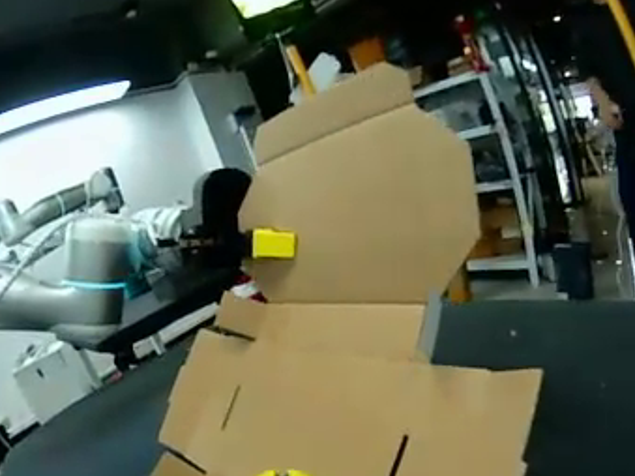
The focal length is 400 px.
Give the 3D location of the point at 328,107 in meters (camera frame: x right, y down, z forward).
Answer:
(0.011, -0.111, 0.321)

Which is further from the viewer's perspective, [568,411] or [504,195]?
[504,195]

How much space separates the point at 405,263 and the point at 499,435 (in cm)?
13.5

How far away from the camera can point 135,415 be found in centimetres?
52.1

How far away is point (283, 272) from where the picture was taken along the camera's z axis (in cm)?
37.0

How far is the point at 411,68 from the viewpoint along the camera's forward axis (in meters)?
2.444

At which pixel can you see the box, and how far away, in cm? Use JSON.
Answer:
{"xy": [304, 405], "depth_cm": 26.9}

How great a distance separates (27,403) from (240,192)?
280.0cm

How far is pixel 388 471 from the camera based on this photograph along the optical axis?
193 mm

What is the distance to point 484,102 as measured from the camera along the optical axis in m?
2.563

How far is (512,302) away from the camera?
519mm

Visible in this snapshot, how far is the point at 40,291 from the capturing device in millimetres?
439

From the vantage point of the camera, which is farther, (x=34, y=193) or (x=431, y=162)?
(x=34, y=193)

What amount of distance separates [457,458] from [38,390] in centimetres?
292.6

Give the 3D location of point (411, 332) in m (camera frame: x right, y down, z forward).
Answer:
(0.064, 0.061, 0.252)

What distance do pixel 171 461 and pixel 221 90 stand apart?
402.3 cm

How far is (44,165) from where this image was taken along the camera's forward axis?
2672 mm

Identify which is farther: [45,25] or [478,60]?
[45,25]
